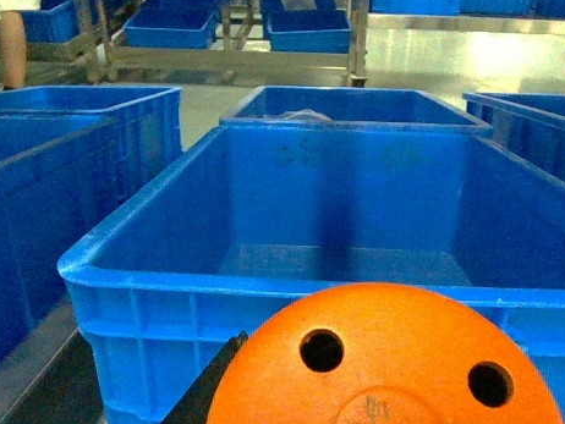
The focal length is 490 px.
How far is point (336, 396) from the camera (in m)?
0.06
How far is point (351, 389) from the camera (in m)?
0.06
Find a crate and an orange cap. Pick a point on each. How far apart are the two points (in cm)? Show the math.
Crate: at (549, 131), depth ≈ 67.6 cm
Orange cap: at (376, 403), depth ≈ 6.3 cm
Offset in the image plane ≈ 38.0 cm
Depth offset = 67.6 − 6.3 = 61.3 cm
Straight-line distance = √(offset in the image plane² + depth offset²) = √(38.0² + 61.3²) = 72.1 cm
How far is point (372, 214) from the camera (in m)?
0.63
